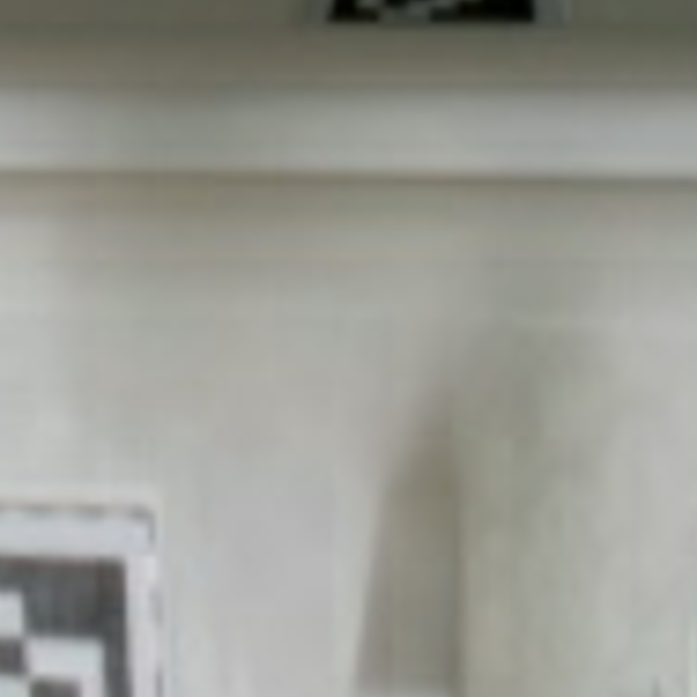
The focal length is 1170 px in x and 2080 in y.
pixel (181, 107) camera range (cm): 9.3
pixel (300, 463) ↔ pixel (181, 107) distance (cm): 2.1
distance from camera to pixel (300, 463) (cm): 10.1
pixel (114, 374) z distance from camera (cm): 10.2
